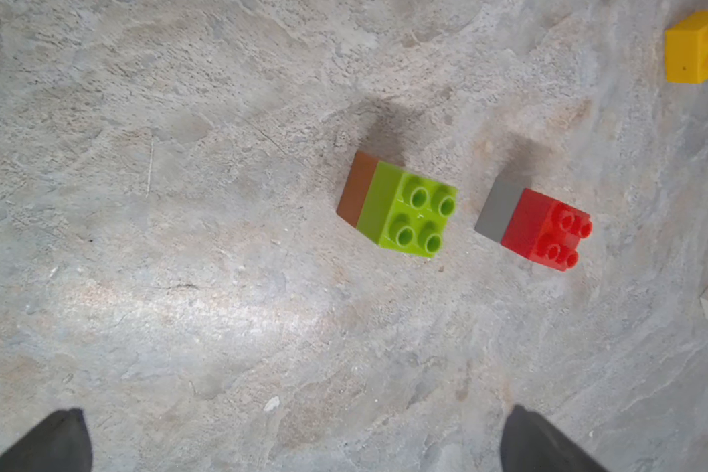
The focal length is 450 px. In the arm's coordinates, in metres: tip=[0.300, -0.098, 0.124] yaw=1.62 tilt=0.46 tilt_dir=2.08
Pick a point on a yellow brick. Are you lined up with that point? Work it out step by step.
Yellow brick: pixel (700, 39)
Going straight down, the gripper lands at: (193, 234)
Offset right in the image ≈ 0.290 m
Offset up in the image ≈ 0.074 m
Image right, in the arm's axes = (cos(yaw), sin(yaw)) = (cos(1.62), sin(1.62)) = (-0.049, 0.999)
Image up, in the arm's axes = (-sin(yaw), cos(yaw)) = (-0.999, -0.049)
Move = offset right × image right + offset up × image up = 0.290 × (-0.049, 0.999) + 0.074 × (-0.999, -0.049) = (-0.088, 0.286) m
Target = tip + move = (0.300, -0.098) + (-0.088, 0.286) = (0.212, 0.188) m
Length of the move = √((-0.088)² + 0.286²) = 0.299 m
Lined up (within 0.02 m)? 0.299 ≥ 0.02, so no
